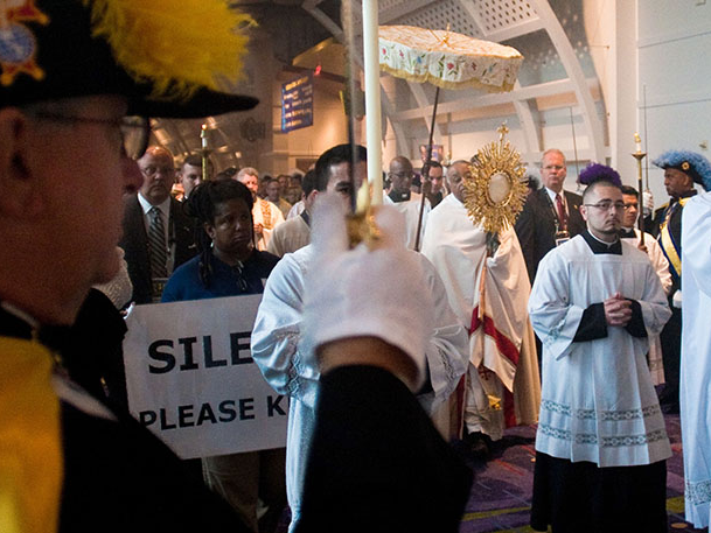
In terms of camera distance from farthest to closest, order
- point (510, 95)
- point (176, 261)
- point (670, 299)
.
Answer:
1. point (510, 95)
2. point (670, 299)
3. point (176, 261)

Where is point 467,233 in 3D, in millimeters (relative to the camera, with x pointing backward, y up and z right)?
(-6255, 249, 855)

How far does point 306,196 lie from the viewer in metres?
4.36

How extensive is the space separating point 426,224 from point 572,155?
614cm

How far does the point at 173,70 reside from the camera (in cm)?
95

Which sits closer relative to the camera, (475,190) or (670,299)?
(475,190)

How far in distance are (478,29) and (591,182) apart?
9.60 meters

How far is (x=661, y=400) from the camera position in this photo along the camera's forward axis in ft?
23.4

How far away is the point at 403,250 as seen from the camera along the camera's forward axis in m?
1.04

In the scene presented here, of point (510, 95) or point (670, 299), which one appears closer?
point (670, 299)

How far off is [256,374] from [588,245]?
185cm

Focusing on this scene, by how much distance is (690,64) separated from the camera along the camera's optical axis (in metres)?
9.18

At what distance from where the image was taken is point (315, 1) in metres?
7.03

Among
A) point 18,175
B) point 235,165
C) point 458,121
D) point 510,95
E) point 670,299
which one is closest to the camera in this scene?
point 18,175

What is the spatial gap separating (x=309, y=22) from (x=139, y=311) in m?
10.5

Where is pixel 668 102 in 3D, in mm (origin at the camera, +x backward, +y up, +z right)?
(-9570, 1938, 3683)

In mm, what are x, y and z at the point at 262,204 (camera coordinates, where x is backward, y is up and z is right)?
(-8336, 623, -939)

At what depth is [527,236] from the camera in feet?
23.6

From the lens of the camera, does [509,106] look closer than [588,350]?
No

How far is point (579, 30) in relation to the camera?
11.6 metres

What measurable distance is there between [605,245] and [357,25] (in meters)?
3.25

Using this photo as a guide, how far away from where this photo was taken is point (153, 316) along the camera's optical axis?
381 cm

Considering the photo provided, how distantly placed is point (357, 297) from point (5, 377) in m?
0.39
